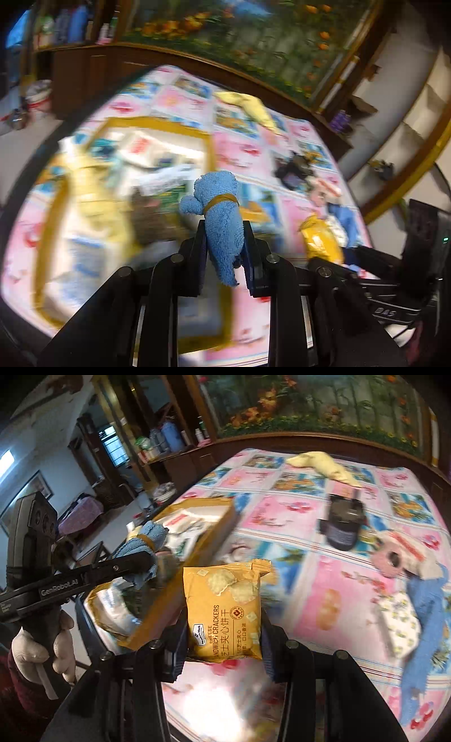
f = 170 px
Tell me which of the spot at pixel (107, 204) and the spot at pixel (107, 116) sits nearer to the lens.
the spot at pixel (107, 204)
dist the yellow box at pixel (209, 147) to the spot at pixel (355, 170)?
175.6 cm
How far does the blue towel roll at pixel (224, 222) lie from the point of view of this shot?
10.1 cm
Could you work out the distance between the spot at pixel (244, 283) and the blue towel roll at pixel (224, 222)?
13.7 cm
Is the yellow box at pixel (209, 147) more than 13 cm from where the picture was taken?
yes
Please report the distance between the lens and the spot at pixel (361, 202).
117.4 cm
